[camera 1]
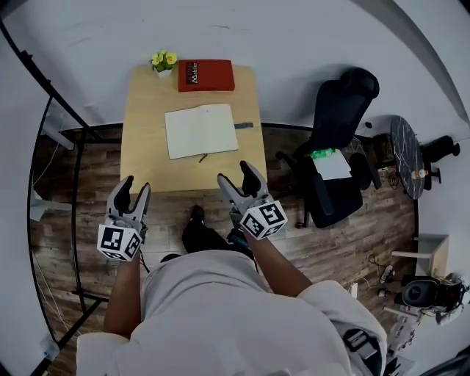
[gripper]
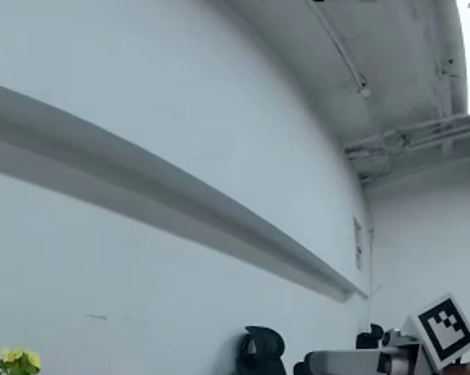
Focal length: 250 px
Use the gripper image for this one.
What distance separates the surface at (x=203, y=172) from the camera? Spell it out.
Eighty-seven centimetres
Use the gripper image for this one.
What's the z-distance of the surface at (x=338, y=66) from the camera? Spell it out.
Two hundred forty-one centimetres
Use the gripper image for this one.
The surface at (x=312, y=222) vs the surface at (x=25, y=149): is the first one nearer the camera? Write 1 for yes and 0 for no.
0
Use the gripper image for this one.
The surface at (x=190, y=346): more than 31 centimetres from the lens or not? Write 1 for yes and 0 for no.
1
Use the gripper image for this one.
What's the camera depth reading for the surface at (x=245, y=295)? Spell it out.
One hundred eleven centimetres
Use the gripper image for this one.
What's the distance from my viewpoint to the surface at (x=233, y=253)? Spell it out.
One hundred twelve centimetres
